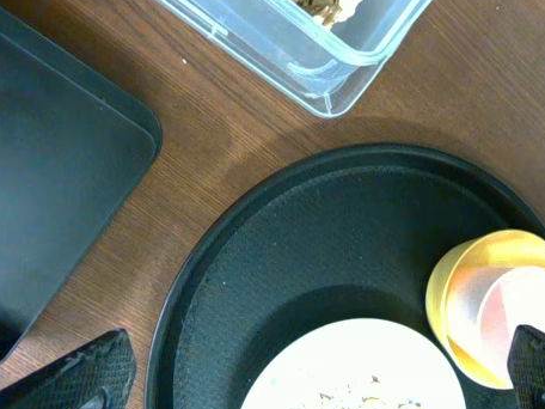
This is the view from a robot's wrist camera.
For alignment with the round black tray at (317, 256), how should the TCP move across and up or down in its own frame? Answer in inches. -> The alignment correction needed for the round black tray at (317, 256) in the gripper frame is 0.2 inches left and 3.7 inches down.
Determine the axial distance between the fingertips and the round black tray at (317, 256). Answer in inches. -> I'd say 7.4 inches.
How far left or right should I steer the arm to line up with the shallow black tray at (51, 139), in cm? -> Should be 18.4 centimetres left.
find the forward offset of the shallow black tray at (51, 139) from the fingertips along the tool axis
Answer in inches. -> The shallow black tray at (51, 139) is 7.2 inches ahead.
